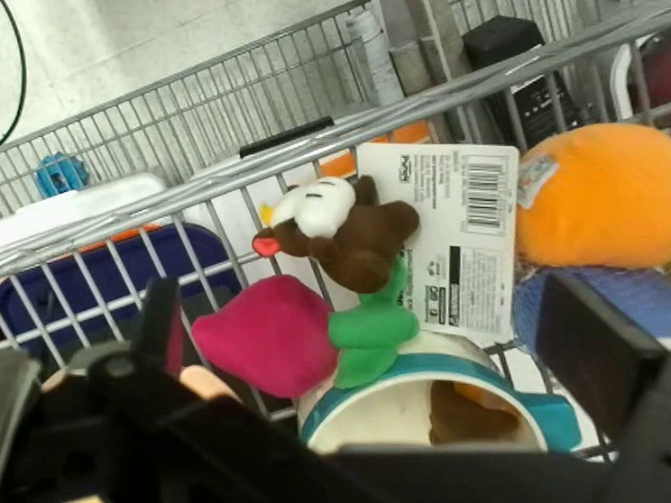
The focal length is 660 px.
**Question:** If I drag the brown doll straight away from the white card at column 456, row 178, which way does it move in the image, right or left?
A. left
B. right
**Answer:** A.

**Question:** The white card at column 456, row 178 is not as close as the pink toy to which side edge of the photo, right or left?
A. right
B. left
**Answer:** B.

**Question:** If y grows downward from the top of the photo, does the brown doll have a smaller y than the pink toy?
A. yes
B. no
**Answer:** A.

